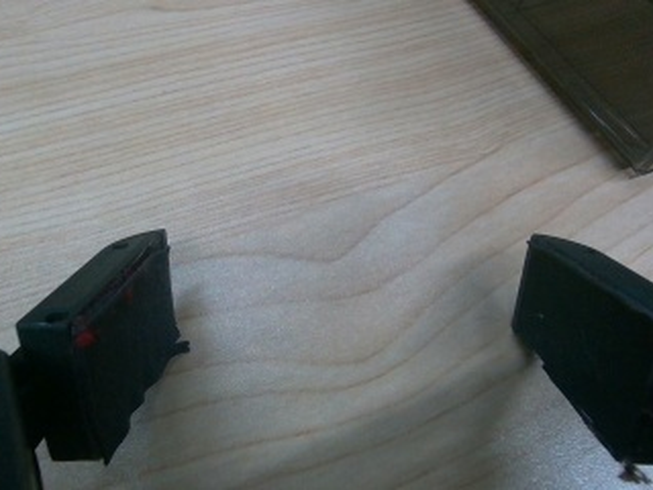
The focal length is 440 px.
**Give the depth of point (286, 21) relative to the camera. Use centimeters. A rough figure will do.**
It's 15 cm away.

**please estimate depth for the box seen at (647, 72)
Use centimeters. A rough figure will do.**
I'd say 11 cm.

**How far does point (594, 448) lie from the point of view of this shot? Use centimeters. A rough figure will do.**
Maybe 9 cm.

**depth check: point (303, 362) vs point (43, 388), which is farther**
It's point (303, 362).

